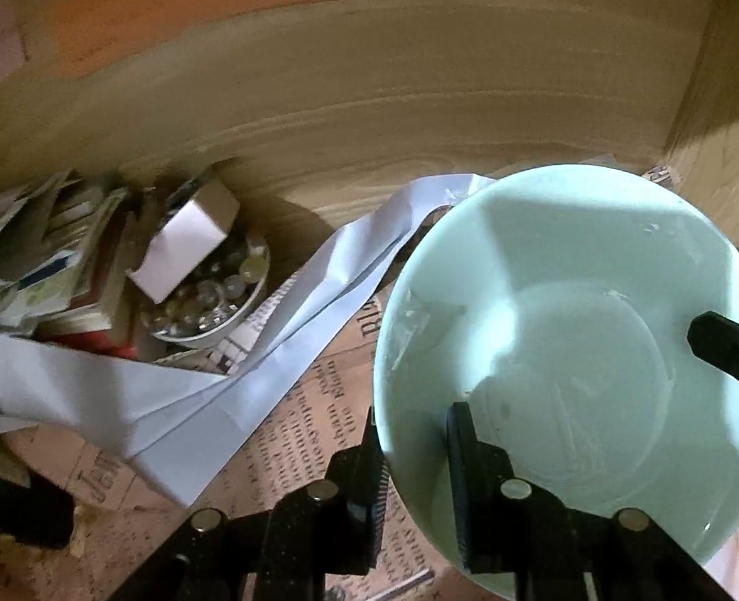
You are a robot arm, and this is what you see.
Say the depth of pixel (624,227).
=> About 0.114 m
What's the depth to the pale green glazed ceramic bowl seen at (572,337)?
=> About 0.131 m
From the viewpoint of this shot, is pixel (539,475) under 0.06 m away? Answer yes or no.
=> No
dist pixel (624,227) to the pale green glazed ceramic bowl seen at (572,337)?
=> About 0.047 m
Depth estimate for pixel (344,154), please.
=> About 0.277 m
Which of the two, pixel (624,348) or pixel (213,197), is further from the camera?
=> Pixel (213,197)
